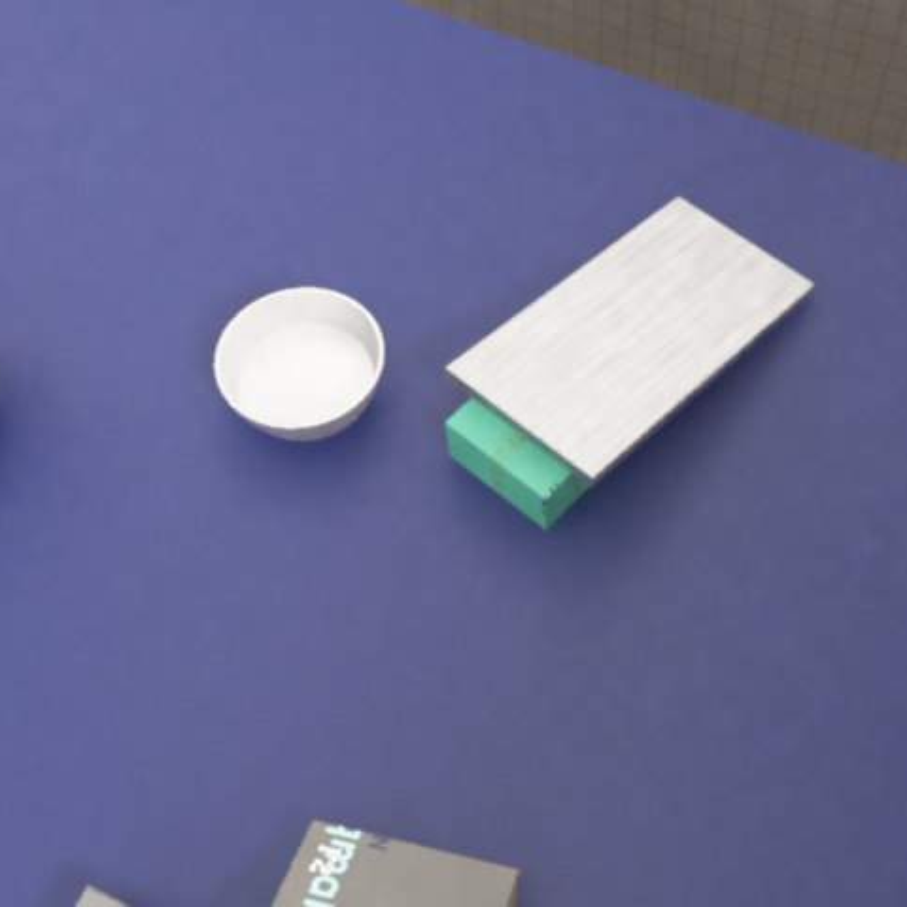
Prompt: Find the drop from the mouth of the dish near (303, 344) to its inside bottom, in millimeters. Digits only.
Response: 14

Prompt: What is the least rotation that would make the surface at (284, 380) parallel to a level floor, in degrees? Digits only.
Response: 0

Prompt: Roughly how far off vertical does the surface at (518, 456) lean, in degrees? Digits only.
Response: 90

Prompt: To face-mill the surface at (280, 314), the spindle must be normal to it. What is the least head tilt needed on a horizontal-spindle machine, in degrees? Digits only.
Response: 18

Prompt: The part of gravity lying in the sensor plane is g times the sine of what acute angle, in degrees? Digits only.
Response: 30

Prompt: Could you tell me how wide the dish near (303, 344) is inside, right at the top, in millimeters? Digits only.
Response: 54

